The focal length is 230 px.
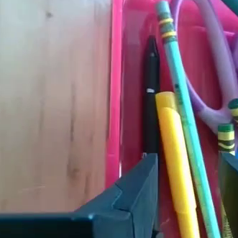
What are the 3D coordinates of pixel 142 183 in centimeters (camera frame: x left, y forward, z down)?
(-0.8, 7.3, 2.0)

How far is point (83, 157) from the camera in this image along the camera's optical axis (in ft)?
0.401

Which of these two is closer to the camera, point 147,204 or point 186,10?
point 147,204

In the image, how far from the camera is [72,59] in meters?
0.124

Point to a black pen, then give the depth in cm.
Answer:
(150, 93), 12.3 cm

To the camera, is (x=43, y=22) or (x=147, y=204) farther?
(x=43, y=22)

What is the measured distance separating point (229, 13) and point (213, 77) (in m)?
0.043

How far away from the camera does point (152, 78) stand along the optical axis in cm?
12.4

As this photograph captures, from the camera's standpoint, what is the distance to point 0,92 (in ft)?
0.388

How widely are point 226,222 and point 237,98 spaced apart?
0.071 metres

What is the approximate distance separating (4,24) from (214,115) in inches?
4.46

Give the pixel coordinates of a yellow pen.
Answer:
(171, 157)

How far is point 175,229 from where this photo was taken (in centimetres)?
12.1

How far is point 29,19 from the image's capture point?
0.122 meters

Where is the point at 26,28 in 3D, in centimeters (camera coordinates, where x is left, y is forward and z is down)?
(4.3, 12.2, -4.3)

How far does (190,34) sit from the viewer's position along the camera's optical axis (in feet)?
0.444

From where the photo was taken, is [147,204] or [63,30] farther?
[63,30]

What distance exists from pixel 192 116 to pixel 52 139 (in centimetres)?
7.0

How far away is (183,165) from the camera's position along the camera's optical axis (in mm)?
114
